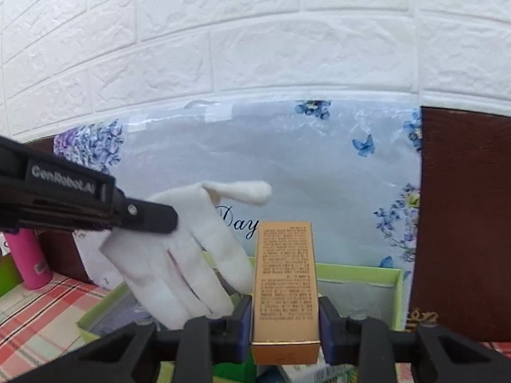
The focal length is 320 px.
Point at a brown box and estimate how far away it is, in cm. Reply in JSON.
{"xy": [286, 301], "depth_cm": 13.3}
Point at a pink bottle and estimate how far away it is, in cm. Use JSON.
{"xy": [26, 252], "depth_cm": 44.4}
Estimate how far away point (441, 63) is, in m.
0.24
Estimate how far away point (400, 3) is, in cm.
22.3
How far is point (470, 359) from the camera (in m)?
0.07
